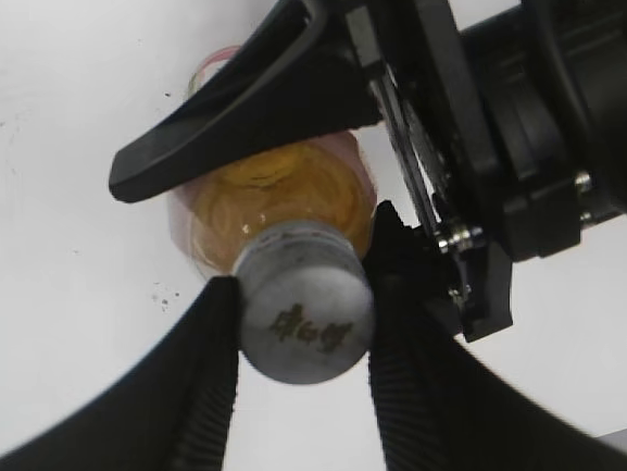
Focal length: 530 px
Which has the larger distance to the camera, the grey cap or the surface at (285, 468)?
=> The surface at (285, 468).
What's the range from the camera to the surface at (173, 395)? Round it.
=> 8 centimetres.
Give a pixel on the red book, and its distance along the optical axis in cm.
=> I can't find the red book in this picture.
